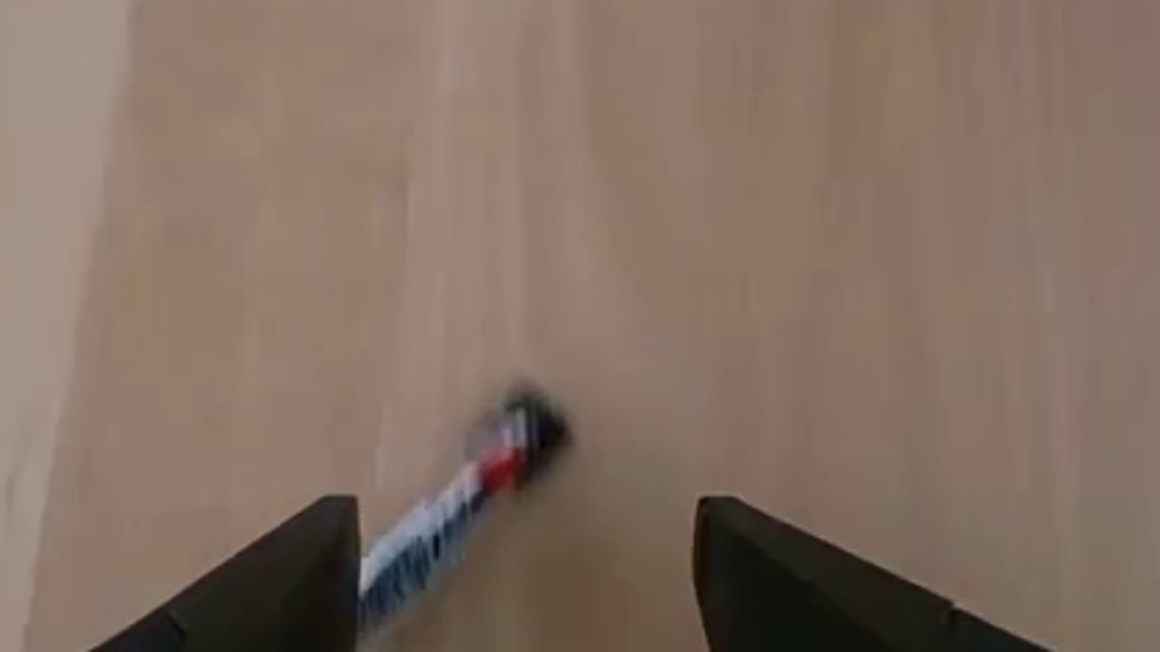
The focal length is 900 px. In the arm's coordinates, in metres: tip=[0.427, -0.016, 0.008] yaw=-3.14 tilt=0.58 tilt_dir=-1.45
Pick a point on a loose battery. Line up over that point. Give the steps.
Loose battery: pixel (453, 514)
Going straight down, the gripper lands at: (548, 542)
Gap right in the picture ≈ -0.013 m
Gap up in the picture ≈ 0.004 m
Picture right, in the arm's axes = (cos(yaw), sin(yaw)) = (cos(-3.14), sin(-3.14)) = (-1.000, -0.002)
Picture up, in the arm's axes = (-sin(yaw), cos(yaw)) = (0.002, -1.000)
Move = gap right × picture right + gap up × picture up = -0.013 × (-1.000, -0.002) + 0.004 × (0.002, -1.000) = (0.013, -0.004) m
Goal = tip + move = (0.427, -0.016) + (0.013, -0.004) = (0.440, -0.020) m
Length of the move = √(0.013² + (-0.004)²) = 0.014 m
Lined up already (within 0.02 m)? 0.014 < 0.02, so yes
